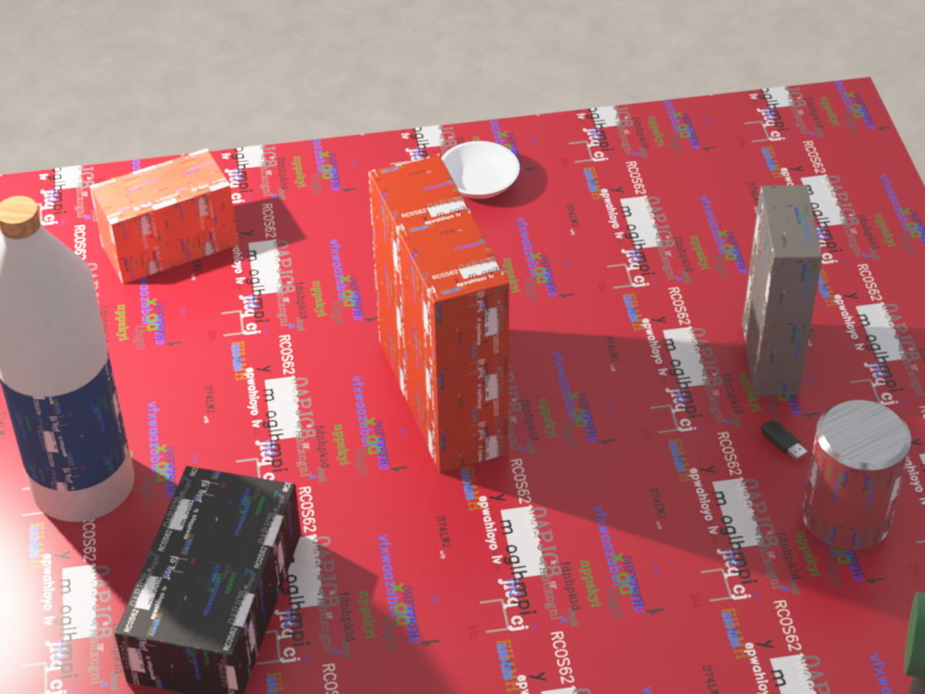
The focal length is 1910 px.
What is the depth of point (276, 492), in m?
1.532
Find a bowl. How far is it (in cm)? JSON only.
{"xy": [481, 168], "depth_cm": 189.6}
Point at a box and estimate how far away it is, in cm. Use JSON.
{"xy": [781, 289], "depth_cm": 159.0}
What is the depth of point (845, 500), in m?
1.518
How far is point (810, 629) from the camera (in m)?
1.512
